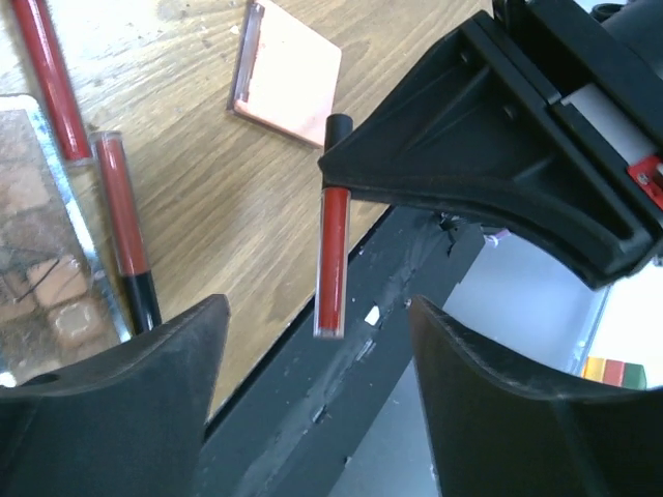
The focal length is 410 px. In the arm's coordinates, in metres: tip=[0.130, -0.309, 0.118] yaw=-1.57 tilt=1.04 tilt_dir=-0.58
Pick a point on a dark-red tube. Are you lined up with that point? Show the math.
Dark-red tube: pixel (33, 18)
Spot straight below the gripper: (195, 278)
Offset right in the image ≈ -0.070 m
Offset up in the image ≈ 0.110 m
Image right, in the arm's axes = (cos(yaw), sin(yaw)) = (cos(-1.57), sin(-1.57)) = (0.001, -1.000)
Image up, in the arm's axes = (-sin(yaw), cos(yaw)) = (1.000, 0.001)
Move = offset right × image right + offset up × image up = -0.070 × (0.001, -1.000) + 0.110 × (1.000, 0.001) = (0.110, 0.070) m
Target = tip + move = (0.130, -0.309) + (0.110, 0.070) = (0.240, -0.239) m
Distance to move = √(0.110² + 0.070²) = 0.130 m
Lined up (within 0.02 m)? 0.130 ≥ 0.02, so no
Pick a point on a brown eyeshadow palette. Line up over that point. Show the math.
Brown eyeshadow palette: pixel (60, 316)
Spot straight below the gripper: (195, 278)
Offset right in the image ≈ -0.065 m
Offset up in the image ≈ -0.010 m
Image right, in the arm's axes = (cos(yaw), sin(yaw)) = (cos(-1.57), sin(-1.57)) = (0.001, -1.000)
Image up, in the arm's axes = (-sin(yaw), cos(yaw)) = (1.000, 0.001)
Move = offset right × image right + offset up × image up = -0.065 × (0.001, -1.000) + (-0.010) × (1.000, 0.001) = (-0.010, 0.065) m
Target = tip + move = (0.130, -0.309) + (-0.010, 0.065) = (0.120, -0.244) m
Distance to move = √((-0.010)² + 0.065²) = 0.066 m
Lined up before the move (within 0.02 m)? 0.066 ≥ 0.02, so no
